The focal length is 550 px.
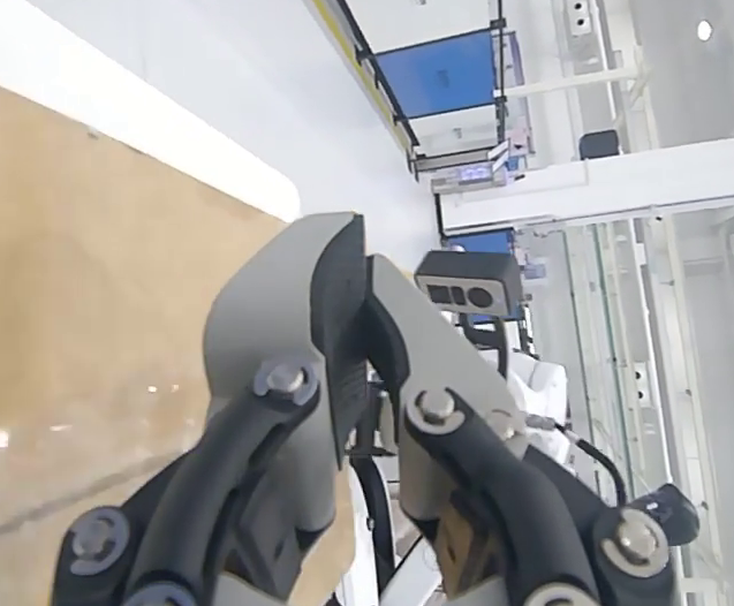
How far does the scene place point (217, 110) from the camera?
2.017 m

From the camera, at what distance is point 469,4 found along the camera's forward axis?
139.12 inches

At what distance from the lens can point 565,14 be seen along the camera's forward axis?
5.618m

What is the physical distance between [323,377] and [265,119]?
99.98 inches

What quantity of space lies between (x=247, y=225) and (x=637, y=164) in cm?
546.3

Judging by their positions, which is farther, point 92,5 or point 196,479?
point 92,5

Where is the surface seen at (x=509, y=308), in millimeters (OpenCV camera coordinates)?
(91, 3, 352)

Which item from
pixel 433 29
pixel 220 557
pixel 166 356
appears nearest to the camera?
pixel 220 557

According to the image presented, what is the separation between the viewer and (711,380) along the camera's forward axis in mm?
5919

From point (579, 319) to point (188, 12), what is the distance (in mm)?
5907

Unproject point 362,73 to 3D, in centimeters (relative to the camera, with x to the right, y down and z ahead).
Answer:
(-3.1, -182.6, 424.2)

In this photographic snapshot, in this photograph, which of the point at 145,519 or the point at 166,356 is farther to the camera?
the point at 166,356

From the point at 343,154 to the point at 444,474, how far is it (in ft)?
12.105

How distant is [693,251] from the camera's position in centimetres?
593.7

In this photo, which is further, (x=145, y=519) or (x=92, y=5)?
(x=92, y=5)

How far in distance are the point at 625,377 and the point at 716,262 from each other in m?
1.634

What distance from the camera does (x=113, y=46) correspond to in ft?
4.792

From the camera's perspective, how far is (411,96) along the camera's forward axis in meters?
4.767

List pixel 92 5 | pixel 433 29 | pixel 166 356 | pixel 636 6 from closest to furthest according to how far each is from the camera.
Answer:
1. pixel 166 356
2. pixel 92 5
3. pixel 433 29
4. pixel 636 6

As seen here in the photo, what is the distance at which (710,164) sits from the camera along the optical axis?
14.981ft

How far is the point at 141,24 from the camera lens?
158.4 centimetres

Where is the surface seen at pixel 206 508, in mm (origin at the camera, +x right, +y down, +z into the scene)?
(-21, 27, 75)

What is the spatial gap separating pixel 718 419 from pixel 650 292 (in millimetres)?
1520
